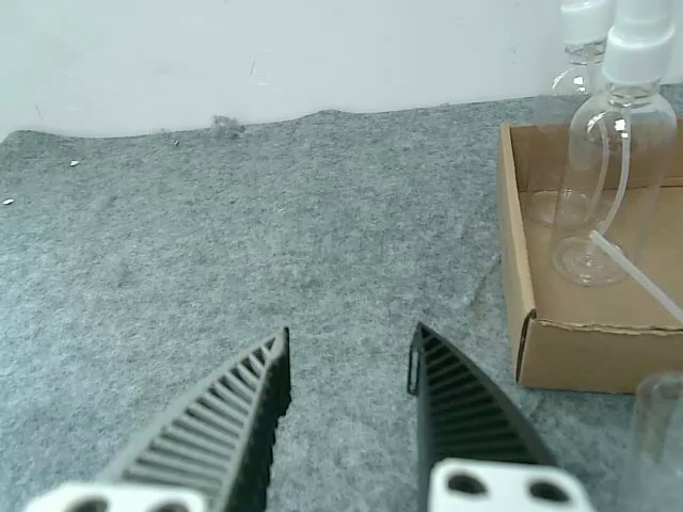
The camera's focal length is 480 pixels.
lens-to-spot at pixel column 349, row 186 distance: 14.4 in
range to the spot at pixel column 651, row 412: 7.9 in
the spot at pixel column 655, row 490 depth estimate: 7.2 in
